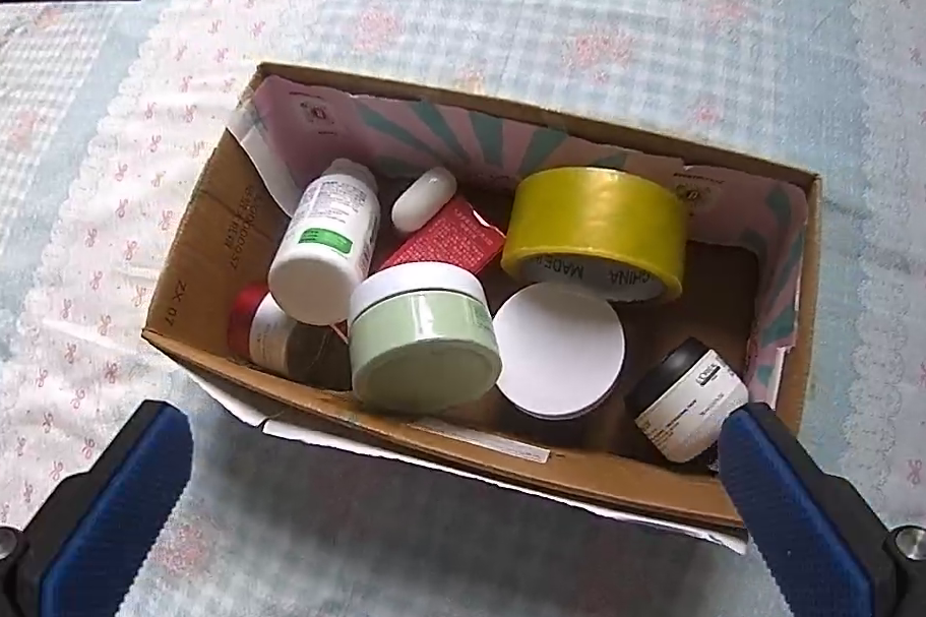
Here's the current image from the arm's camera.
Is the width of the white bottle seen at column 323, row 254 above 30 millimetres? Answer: Yes.
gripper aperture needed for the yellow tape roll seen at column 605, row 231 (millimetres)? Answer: Around 86 millimetres, I'd say.
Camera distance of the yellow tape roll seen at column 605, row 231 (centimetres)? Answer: It's roughly 27.7 centimetres from the lens.
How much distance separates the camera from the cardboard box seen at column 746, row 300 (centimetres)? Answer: About 33.0 centimetres.
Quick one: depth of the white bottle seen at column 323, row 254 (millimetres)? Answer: Approximately 297 millimetres.
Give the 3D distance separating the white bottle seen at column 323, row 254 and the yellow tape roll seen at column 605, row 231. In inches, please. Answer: Best guess: 5.2 inches.
